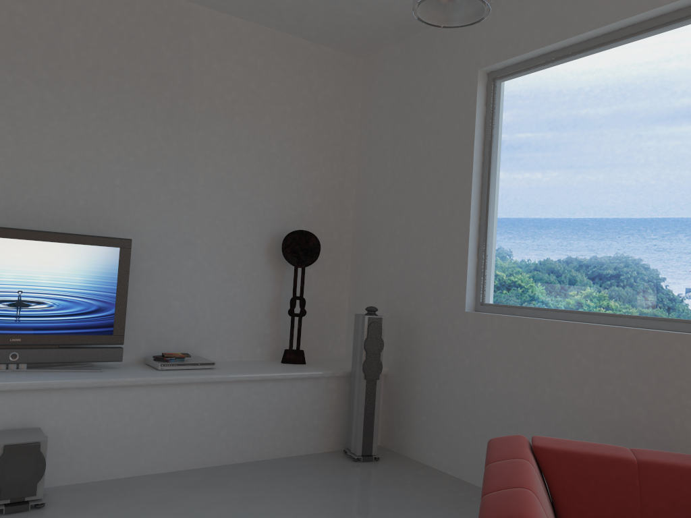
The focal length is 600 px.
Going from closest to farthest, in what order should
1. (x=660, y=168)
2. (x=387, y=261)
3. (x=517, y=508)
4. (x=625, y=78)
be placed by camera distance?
(x=517, y=508) → (x=660, y=168) → (x=625, y=78) → (x=387, y=261)

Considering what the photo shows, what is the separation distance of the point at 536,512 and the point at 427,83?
379 cm

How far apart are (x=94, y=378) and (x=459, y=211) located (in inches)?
110

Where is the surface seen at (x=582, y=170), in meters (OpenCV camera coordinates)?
(1.51, -0.57, 3.82)

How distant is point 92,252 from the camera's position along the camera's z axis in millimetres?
4108

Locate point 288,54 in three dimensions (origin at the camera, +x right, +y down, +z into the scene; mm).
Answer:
(-500, -1798, 5252)

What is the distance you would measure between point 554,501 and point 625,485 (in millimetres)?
275

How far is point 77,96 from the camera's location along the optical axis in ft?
14.0

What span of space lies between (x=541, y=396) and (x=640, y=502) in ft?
5.01

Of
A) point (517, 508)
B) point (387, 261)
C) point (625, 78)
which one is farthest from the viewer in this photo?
point (387, 261)

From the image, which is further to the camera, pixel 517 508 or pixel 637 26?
pixel 637 26

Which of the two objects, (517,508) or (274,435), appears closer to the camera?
(517,508)

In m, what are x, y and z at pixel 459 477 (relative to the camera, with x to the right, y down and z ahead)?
(0.82, 1.57, 4.30)

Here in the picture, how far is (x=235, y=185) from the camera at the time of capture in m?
4.97

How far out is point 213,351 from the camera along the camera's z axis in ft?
15.9

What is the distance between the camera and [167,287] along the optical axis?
4645 millimetres

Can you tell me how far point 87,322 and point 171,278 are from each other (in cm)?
76

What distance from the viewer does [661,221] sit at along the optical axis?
338 centimetres

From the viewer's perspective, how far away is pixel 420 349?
4753 millimetres

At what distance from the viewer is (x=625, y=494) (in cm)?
229

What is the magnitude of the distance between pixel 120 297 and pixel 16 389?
932mm

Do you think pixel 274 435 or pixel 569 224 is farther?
pixel 274 435

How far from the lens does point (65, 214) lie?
4238 mm
